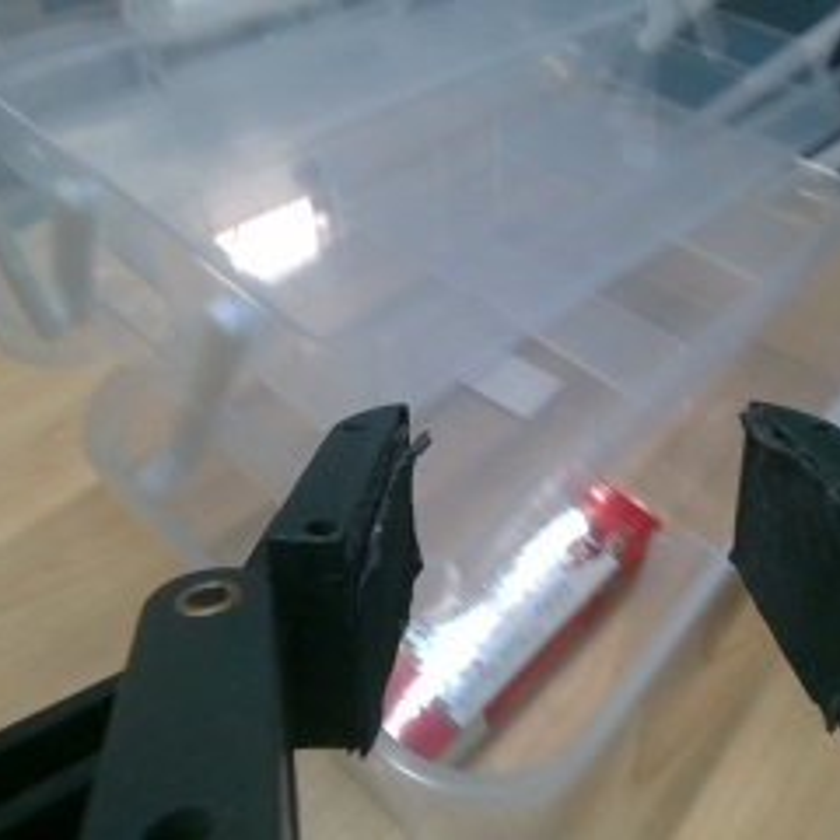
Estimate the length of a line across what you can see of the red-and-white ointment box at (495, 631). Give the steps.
True size ~ 12.8 cm
Edge pixels: (392, 735), (629, 497)
Apparent size = sqrt((629 - 392)**2 + (735 - 497)**2) = 336 px
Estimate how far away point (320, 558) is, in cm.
7.1
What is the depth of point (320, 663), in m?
0.074
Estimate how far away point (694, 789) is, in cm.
26.0
